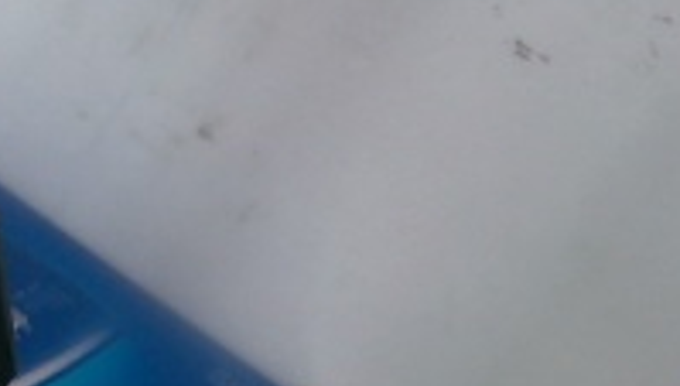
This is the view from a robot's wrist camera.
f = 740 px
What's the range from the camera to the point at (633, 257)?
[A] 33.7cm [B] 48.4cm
A

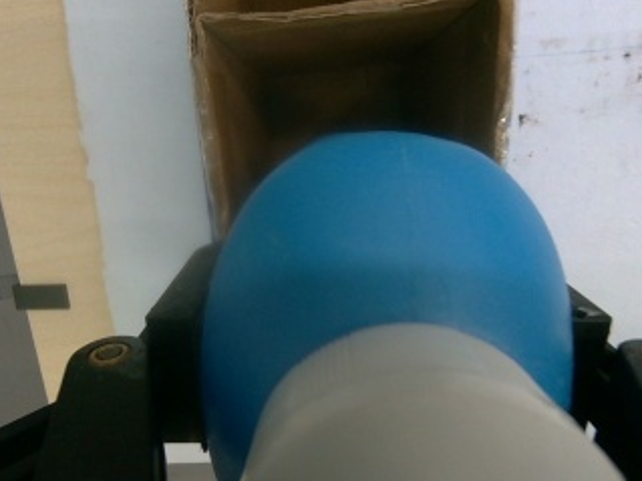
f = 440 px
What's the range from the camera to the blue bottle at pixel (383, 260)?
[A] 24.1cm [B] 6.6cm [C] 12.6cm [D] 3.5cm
B

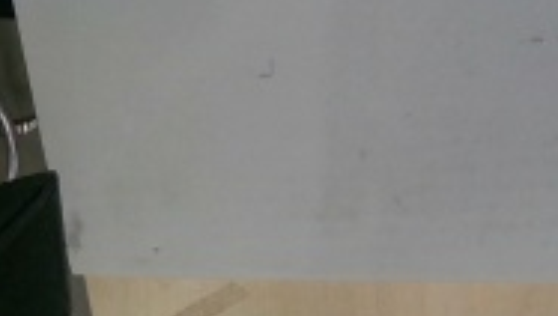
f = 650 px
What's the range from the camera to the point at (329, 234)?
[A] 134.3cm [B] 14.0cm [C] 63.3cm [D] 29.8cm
D

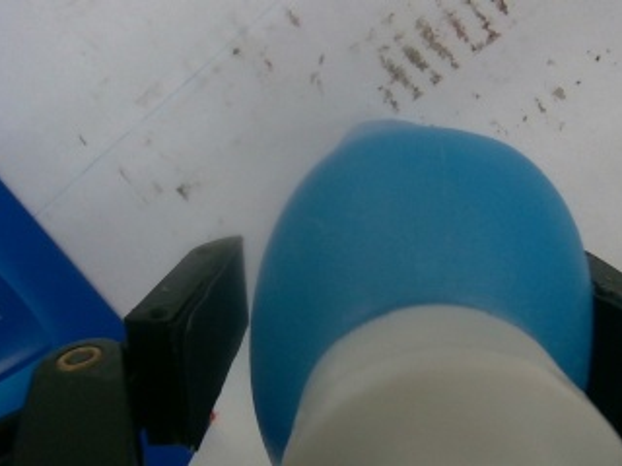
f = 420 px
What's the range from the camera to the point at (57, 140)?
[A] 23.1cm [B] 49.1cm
A

